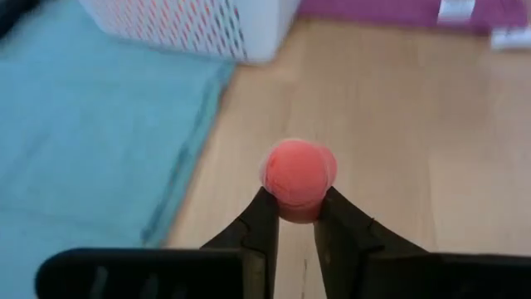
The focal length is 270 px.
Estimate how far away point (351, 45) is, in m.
0.230
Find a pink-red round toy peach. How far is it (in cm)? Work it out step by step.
Location: (299, 166)
Edges: (263, 164), (326, 192)
Apparent size = sqrt((326 - 263)**2 + (192 - 164)**2) = 69 px
Real size ~ 2.3 cm
Depth = focal length * real size / apparent size = 270 * 2.3 / 69 = 9.0 cm
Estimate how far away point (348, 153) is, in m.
0.173
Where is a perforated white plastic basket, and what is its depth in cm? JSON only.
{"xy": [235, 29], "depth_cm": 19.1}
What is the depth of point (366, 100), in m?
0.196
